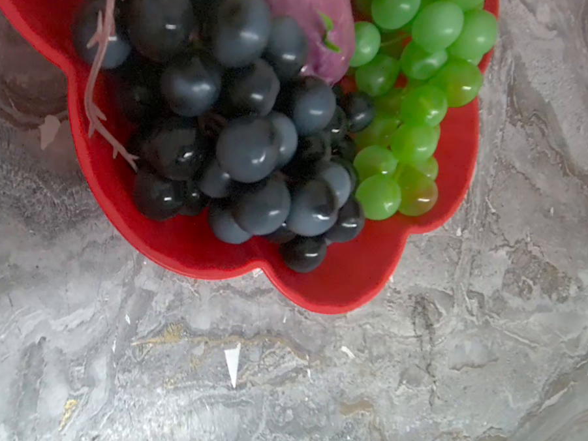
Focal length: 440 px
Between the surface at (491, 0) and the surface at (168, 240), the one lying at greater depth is the surface at (491, 0).
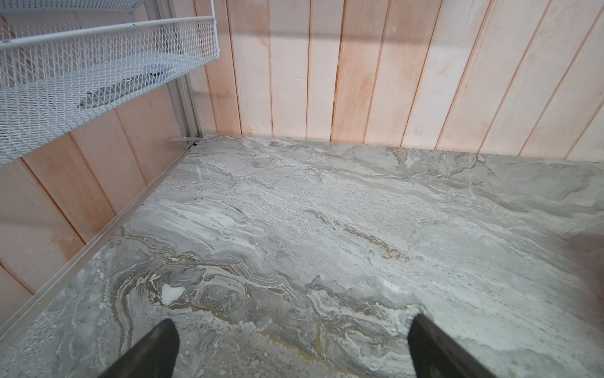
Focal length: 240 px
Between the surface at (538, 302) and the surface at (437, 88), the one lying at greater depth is the surface at (437, 88).
